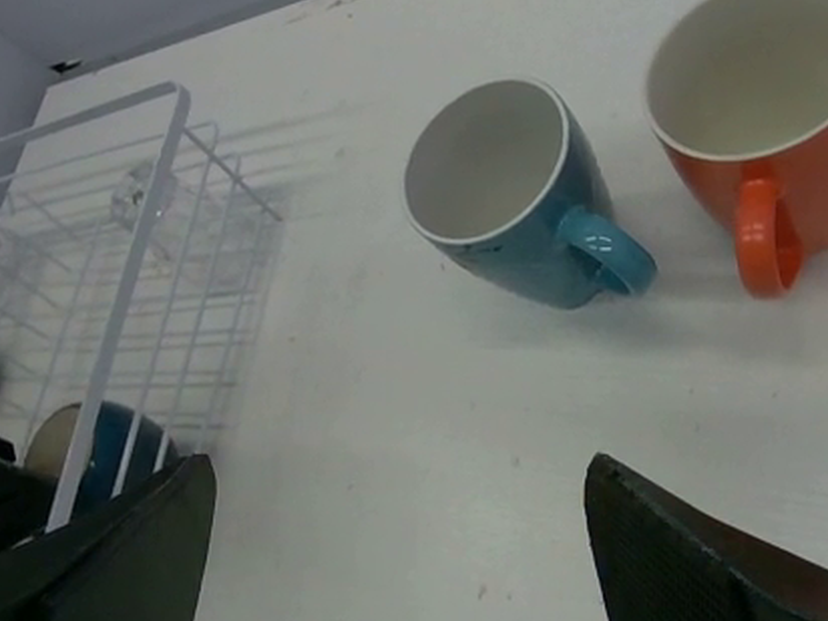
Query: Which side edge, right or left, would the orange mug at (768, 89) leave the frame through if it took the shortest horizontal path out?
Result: right
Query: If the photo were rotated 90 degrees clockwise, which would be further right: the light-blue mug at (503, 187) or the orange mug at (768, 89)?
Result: the orange mug
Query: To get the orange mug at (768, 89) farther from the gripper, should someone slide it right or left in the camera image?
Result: right
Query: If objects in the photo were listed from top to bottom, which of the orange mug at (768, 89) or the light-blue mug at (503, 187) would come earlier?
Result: the orange mug
